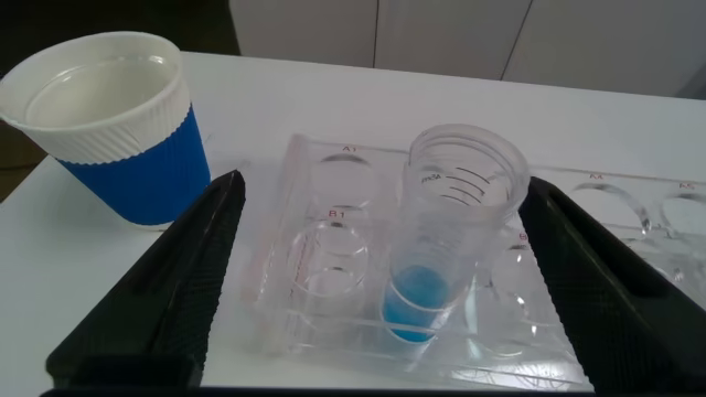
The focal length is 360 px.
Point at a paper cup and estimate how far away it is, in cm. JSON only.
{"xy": [110, 121], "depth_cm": 14.7}
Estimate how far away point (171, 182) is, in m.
0.189
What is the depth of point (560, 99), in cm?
29.2
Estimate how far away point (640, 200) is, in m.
0.231
